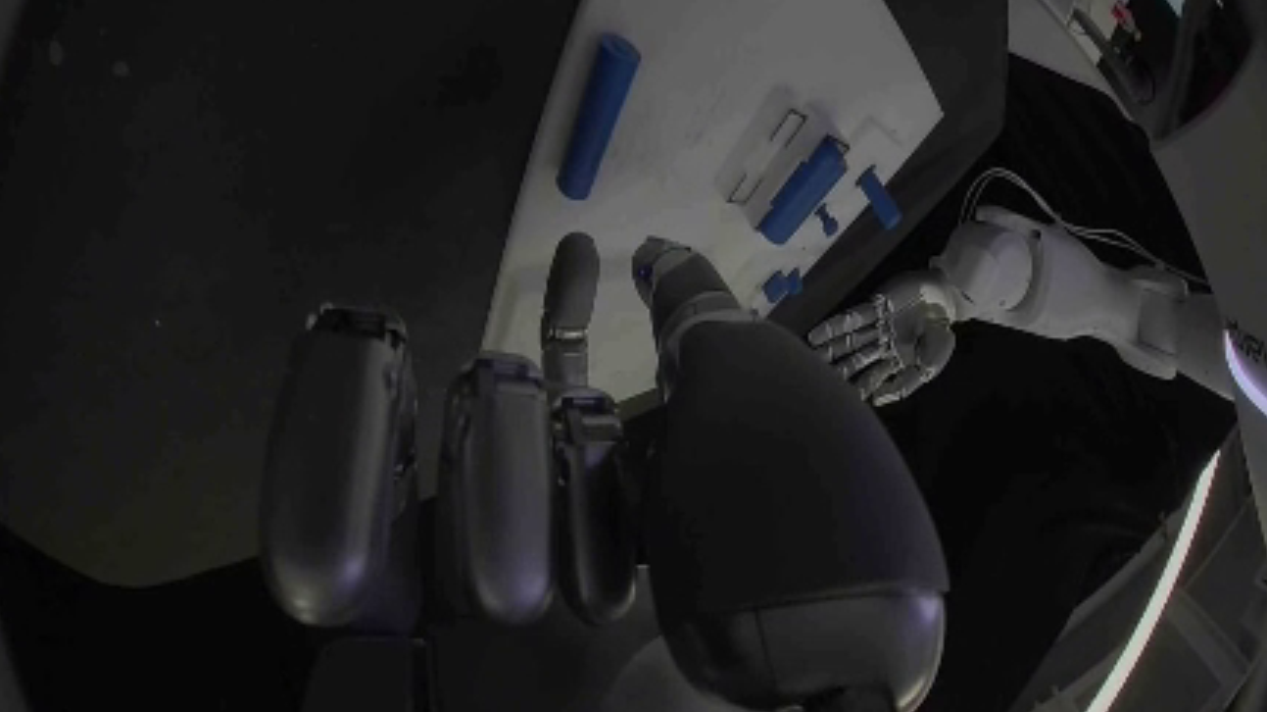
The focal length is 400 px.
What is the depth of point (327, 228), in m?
0.117
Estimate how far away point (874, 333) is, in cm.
41.2
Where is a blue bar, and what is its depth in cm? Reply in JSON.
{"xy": [601, 116], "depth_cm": 12.1}
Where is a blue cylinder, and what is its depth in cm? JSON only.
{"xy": [804, 192], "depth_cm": 20.7}
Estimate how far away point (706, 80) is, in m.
0.148
